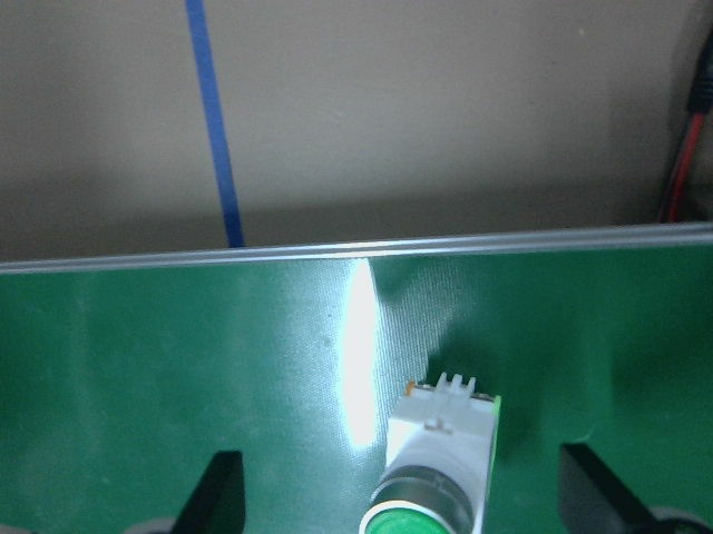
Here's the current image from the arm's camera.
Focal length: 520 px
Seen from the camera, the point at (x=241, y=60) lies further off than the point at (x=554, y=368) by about 7.8 cm.
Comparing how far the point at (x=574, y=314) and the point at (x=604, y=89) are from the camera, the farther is the point at (x=604, y=89).
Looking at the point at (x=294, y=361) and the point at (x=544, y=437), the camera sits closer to the point at (x=544, y=437).
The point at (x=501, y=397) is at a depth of 17.7 cm.
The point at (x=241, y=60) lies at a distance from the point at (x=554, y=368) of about 19.5 cm.
